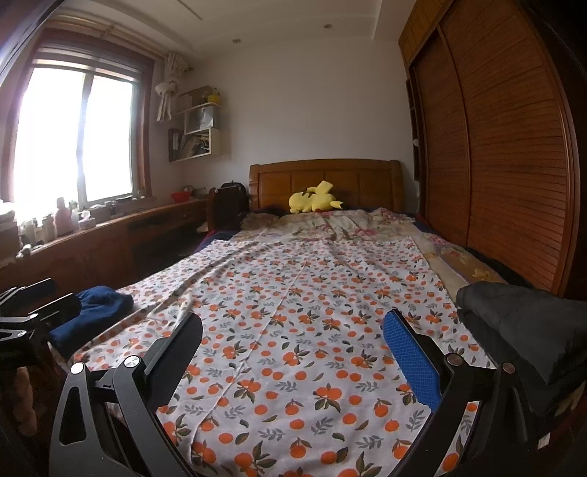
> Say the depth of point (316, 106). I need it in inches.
Close to 76.0 in.
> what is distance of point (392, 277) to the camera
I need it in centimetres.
That's 73.9 cm.
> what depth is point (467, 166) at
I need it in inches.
The depth is 34.5 in.
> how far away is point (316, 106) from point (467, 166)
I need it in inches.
~63.1 in
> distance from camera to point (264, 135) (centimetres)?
Point (264, 135) sits about 210.3 cm away.
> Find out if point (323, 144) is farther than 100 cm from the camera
Yep
